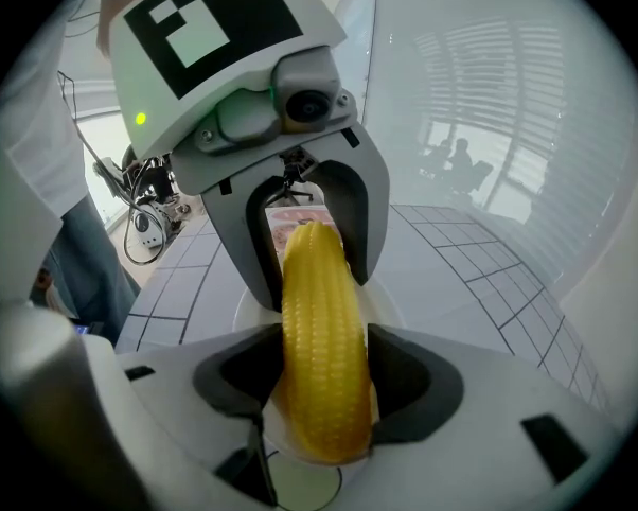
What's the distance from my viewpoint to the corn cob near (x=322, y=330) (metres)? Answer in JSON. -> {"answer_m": 0.077}
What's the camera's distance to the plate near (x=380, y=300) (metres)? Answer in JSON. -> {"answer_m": 0.124}
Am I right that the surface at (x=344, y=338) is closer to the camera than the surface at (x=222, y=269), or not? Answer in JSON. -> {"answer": true}
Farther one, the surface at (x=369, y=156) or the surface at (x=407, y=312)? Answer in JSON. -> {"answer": "surface at (x=407, y=312)"}
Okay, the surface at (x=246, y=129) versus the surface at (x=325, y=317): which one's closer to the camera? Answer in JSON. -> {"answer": "surface at (x=246, y=129)"}
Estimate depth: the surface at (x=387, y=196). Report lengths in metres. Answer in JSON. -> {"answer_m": 0.088}
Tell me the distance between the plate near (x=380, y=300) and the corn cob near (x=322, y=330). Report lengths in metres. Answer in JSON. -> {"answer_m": 0.068}
